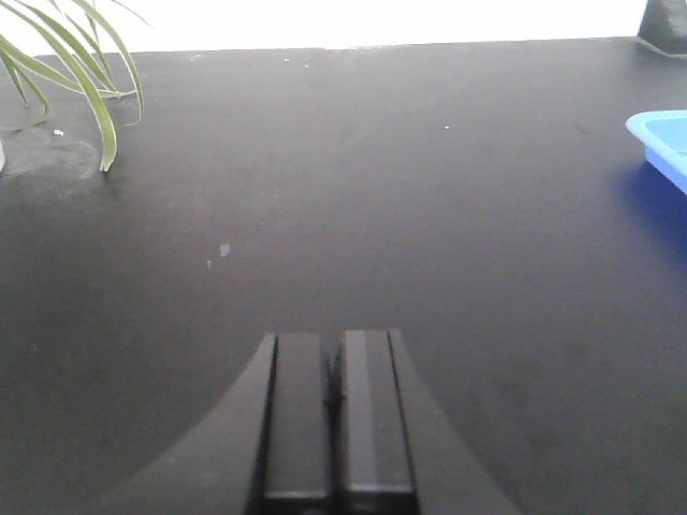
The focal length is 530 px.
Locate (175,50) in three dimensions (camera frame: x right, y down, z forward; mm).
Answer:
(-227, -268, 776)

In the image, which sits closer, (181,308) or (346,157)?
(181,308)

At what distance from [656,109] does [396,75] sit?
28.7 centimetres

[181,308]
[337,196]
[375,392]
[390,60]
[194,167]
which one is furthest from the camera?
[390,60]

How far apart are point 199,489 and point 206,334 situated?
0.25 meters

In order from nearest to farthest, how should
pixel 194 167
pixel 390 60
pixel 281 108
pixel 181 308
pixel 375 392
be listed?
pixel 375 392 < pixel 181 308 < pixel 194 167 < pixel 281 108 < pixel 390 60

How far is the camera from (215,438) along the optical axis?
7.8 centimetres

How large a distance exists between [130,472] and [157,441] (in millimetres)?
17

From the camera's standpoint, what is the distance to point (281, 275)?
1.156 feet

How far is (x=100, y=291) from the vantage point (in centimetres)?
33.9

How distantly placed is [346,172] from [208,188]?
0.391 ft

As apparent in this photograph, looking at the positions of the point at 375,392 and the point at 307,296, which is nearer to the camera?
the point at 375,392

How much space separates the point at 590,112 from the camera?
1.814 ft

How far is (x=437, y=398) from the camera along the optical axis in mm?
269

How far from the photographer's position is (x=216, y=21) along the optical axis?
0.77 m

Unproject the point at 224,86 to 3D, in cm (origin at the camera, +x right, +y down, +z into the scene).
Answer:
(-13.0, -18.1, 64.9)

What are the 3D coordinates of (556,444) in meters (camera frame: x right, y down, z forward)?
(0.103, 0.096, 0.243)

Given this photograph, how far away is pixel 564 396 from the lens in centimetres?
26.5

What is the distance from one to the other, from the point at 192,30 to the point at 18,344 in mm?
592

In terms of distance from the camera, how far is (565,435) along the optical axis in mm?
247

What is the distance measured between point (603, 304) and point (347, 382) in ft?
0.91

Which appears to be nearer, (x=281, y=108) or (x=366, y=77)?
(x=281, y=108)

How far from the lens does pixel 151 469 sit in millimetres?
71
